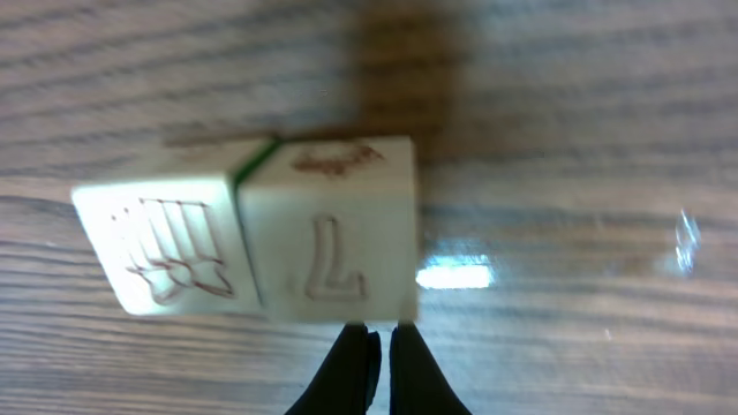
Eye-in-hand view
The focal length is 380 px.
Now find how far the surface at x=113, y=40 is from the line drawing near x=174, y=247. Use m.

Straight line: 0.052 m.

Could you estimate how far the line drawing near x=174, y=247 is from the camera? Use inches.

Depth: 2.7 in.

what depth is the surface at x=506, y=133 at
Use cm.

8.5 cm or so.

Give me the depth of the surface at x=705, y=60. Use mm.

About 76 mm from the camera.

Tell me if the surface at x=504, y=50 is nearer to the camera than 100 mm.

yes

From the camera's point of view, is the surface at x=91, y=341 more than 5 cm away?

yes

